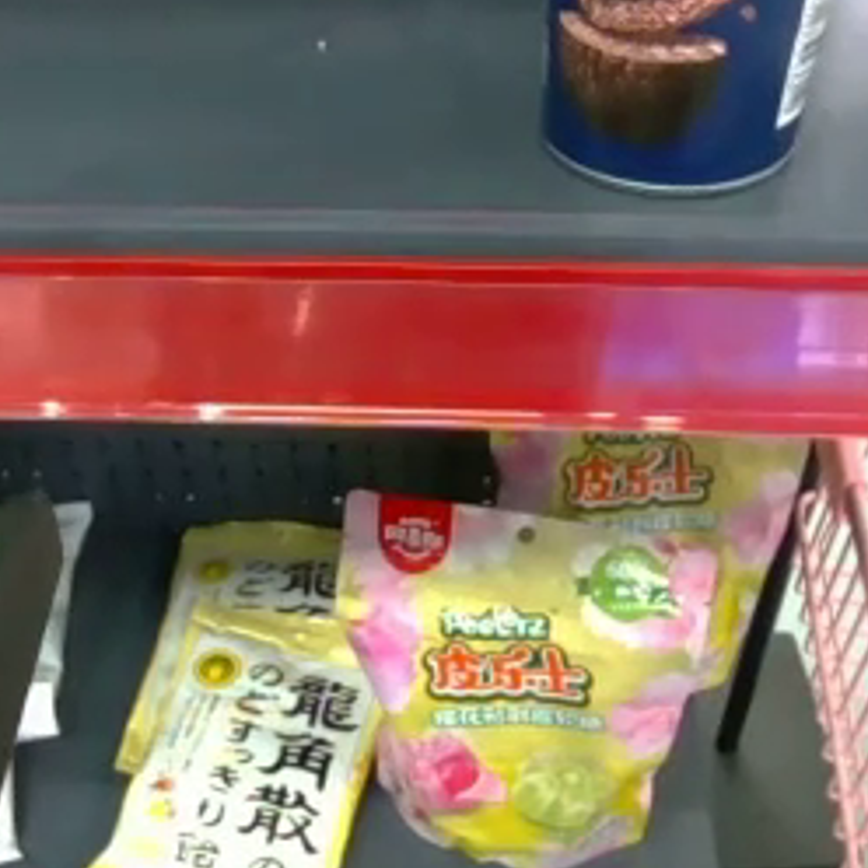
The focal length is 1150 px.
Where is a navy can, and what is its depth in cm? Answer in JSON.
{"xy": [684, 15], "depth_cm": 25.0}
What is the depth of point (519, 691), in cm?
54.8
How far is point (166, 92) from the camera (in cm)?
32.6
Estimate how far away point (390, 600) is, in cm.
54.4
